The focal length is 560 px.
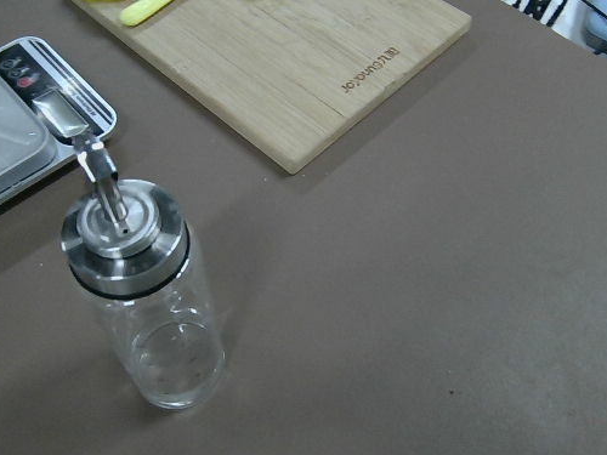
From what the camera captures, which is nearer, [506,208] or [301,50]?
[506,208]

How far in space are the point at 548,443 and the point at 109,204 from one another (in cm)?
30.1

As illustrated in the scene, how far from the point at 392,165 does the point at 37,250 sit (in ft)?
0.931

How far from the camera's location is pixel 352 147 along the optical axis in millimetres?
471

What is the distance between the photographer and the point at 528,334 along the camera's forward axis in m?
0.389

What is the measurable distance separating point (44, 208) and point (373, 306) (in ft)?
0.863

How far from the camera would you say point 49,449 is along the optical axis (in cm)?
33.7

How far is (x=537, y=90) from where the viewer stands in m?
0.510

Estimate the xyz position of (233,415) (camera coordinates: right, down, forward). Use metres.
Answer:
(-0.045, 0.120, 0.353)

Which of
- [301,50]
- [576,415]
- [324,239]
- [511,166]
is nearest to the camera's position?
[576,415]

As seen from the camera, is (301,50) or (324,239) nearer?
(324,239)

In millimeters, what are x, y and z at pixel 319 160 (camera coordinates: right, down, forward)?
(13, -54, 462)

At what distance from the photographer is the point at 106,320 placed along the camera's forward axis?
0.827 ft

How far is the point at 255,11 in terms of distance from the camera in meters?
0.532

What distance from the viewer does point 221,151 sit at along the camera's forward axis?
0.465 metres

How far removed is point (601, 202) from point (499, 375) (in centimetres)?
17.3

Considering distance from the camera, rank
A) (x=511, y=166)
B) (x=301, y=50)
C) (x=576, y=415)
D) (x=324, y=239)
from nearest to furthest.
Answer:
(x=576, y=415)
(x=324, y=239)
(x=511, y=166)
(x=301, y=50)

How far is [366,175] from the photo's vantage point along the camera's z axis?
1.497ft

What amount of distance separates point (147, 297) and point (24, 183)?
239 millimetres

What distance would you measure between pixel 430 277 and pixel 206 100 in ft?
0.778

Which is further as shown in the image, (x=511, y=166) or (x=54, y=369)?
(x=511, y=166)

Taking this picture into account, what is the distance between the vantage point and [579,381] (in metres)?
0.372

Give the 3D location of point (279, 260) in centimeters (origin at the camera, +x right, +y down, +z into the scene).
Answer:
(-1.8, 2.4, 41.3)
